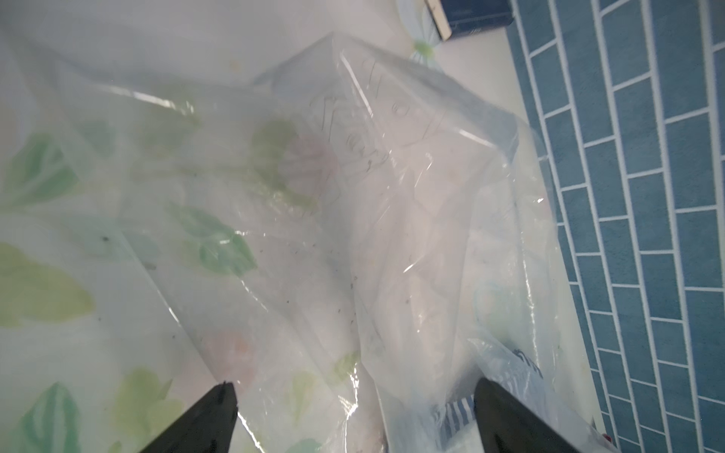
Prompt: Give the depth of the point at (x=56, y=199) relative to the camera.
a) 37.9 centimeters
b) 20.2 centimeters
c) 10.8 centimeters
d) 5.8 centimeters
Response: c)

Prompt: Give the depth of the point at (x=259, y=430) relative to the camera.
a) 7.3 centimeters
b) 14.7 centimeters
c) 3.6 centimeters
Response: b)

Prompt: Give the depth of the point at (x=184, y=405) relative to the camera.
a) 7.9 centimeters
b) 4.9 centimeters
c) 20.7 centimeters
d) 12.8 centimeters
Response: d)

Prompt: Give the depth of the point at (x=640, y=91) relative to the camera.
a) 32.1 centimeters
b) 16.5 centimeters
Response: a)

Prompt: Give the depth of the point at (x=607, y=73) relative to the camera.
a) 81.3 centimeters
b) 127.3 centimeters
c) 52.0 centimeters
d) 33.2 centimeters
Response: d)

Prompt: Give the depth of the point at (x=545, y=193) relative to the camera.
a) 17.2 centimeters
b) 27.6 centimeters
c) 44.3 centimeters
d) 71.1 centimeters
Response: c)

